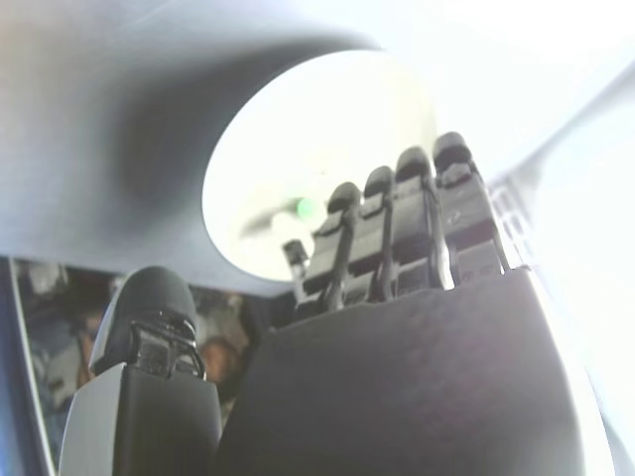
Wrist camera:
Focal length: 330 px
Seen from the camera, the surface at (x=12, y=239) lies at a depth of 236 millimeters.
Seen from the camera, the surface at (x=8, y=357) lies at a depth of 440 millimeters.
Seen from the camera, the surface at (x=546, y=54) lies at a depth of 265 millimeters.
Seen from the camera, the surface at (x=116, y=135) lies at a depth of 182 millimeters.
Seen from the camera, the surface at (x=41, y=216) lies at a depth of 225 millimeters.
